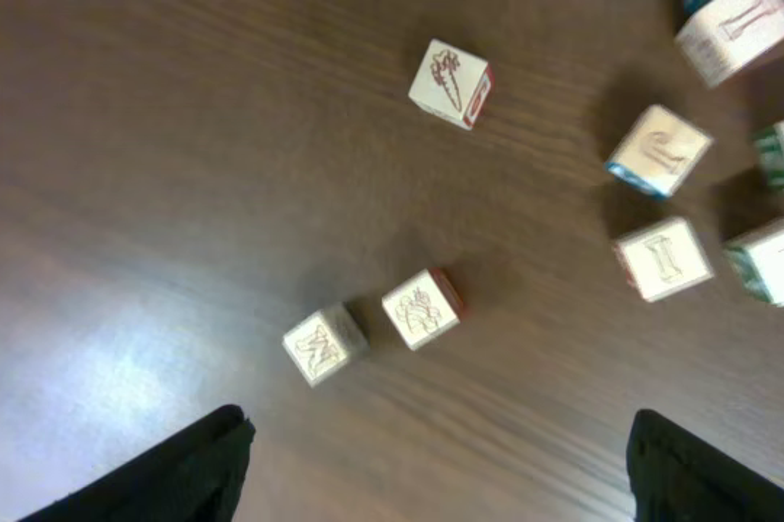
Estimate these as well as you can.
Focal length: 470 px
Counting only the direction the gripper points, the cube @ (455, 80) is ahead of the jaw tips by 177 mm.
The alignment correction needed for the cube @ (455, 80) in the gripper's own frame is 8 mm right and 55 mm up.
